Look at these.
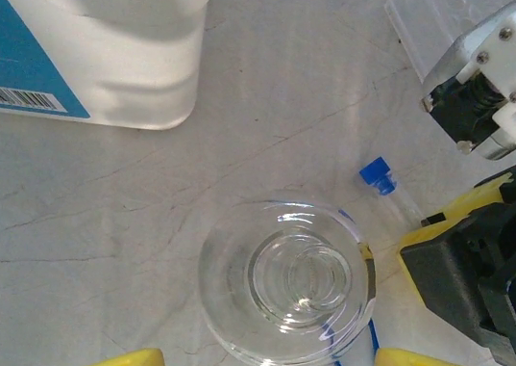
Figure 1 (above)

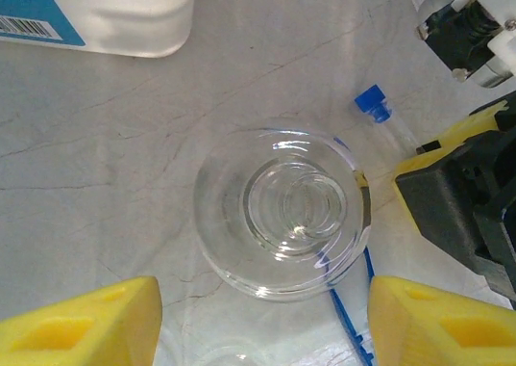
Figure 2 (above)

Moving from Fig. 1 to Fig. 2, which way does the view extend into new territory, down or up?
down
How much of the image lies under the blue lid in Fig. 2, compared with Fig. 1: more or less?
more
